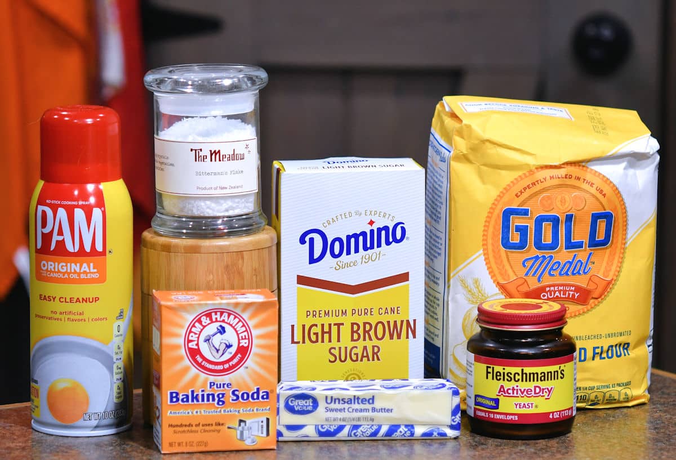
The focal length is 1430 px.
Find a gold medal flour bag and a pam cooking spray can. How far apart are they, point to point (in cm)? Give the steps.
Gold medal flour bag: pixel (544, 231), depth: about 99.3 cm
Pam cooking spray can: pixel (81, 276), depth: about 93.6 cm
Gap in the image plane: about 31.2 cm
Depth gap = 99.3 - 93.6 = 5.7 cm
Straight-line distance = sqrt(gap in the image plane^2 + depth gap^2) = sqrt(31.2^2 + 5.7^2) = 31.7 cm
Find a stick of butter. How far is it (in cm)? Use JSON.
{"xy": [368, 409], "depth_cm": 94.6}
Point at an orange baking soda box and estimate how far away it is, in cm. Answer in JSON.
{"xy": [213, 370], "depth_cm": 92.0}
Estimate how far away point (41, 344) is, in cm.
94.9
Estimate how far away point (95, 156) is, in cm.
93.7
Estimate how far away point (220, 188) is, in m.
0.948
